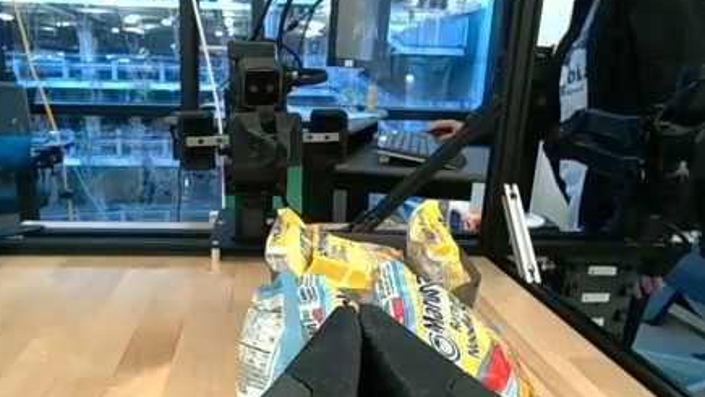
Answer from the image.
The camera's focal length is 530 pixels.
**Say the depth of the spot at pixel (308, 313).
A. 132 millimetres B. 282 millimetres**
B

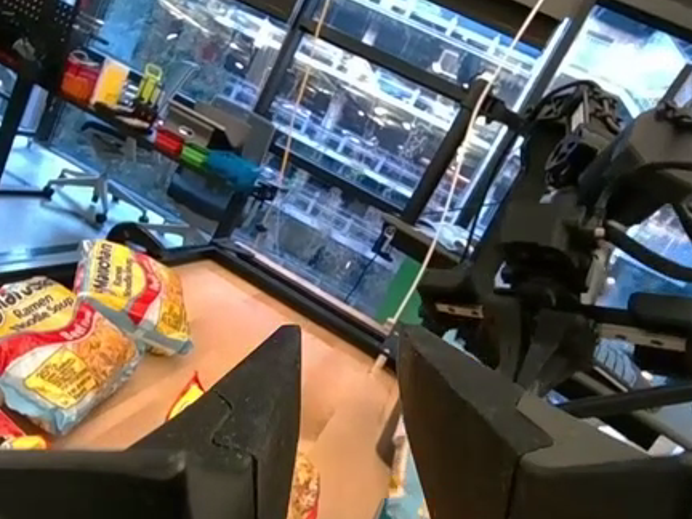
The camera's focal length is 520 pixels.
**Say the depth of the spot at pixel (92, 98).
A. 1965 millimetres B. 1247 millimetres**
A

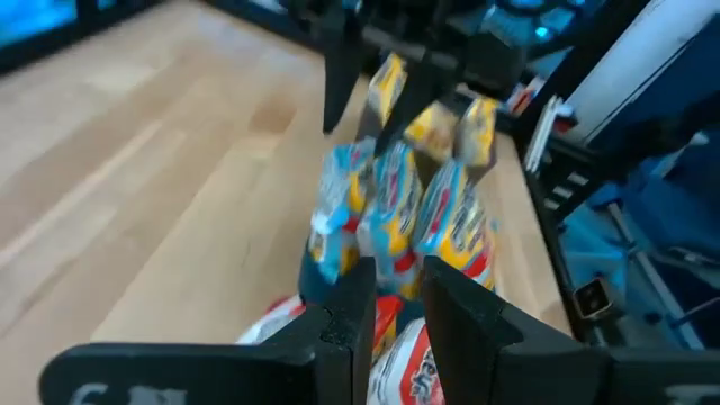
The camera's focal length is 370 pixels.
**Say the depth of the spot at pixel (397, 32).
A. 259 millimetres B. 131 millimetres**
A

